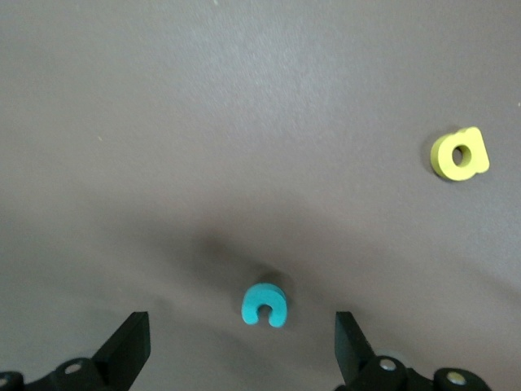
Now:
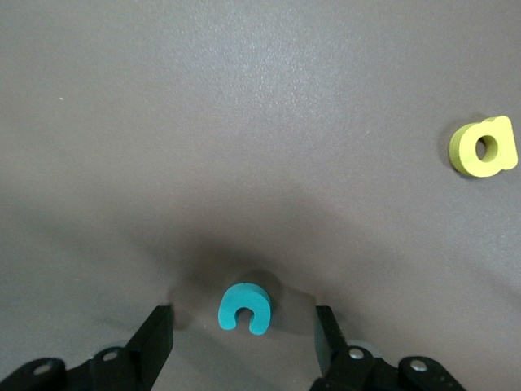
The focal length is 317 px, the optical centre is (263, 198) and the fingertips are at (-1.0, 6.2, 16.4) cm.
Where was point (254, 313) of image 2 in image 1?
[273, 308]
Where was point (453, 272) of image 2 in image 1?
[443, 263]
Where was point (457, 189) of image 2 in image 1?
[440, 191]
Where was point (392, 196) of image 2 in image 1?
[384, 201]
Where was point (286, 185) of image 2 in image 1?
[292, 197]
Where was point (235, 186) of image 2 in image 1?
[244, 198]
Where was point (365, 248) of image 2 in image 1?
[365, 247]
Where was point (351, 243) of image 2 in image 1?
[352, 244]
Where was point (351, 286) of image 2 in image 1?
[355, 281]
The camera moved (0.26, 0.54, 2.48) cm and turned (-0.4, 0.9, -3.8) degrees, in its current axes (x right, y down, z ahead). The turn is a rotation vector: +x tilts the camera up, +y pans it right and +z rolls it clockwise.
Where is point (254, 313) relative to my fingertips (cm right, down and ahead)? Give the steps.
In image 1: (273, 308)
Lens distortion: small
With the camera's turn undone = (273, 308) rotated by (0.4, -0.9, 3.8) degrees = (261, 306)
Parallax in x = 261 - 254 = 7 px, too small to triangulate
Depth by eye ≈ 14.9 cm
Right of the camera = (x - centre x) * depth / focal length = (254 - 263) * 14.9 / 317 = -0.4 cm
Down from the camera = (y - centre y) * depth / focal length = (313 - 198) * 14.9 / 317 = 5.4 cm
Offset = (right, down, depth) - fingertips = (-0.4, 5.4, 14.9) - (-1.0, 6.2, 16.4) = (0.6, -0.8, -1.5) cm
Is that point where the fingertips would close? yes
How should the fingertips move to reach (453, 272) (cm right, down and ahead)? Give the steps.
In image 1: (443, 263)
Lens distortion: small
With the camera's turn undone = (443, 263) rotated by (0.4, -0.9, 3.8) degrees = (432, 272)
Parallax in x = 432 - 453 = -21 px
Pixels from centre = 432 - 263 = 169 px
Depth = (focal length * move right - pixels from centre * move ahead) / parallax = (317 * 0.26 - 169 * 2.48) / (-21) = (82.42 - 419.12) / (-21) = -336.7 / (-21) = 16.0 cm
Right of the camera ≈ 9.8 cm
Down from the camera ≈ 3.8 cm
Offset = (right, down, depth) - fingertips = (9.8, 3.8, 16.0) - (-1.0, 6.2, 16.4) = (10.8, -2.4, -0.4) cm
Is that point where the fingertips would close? no
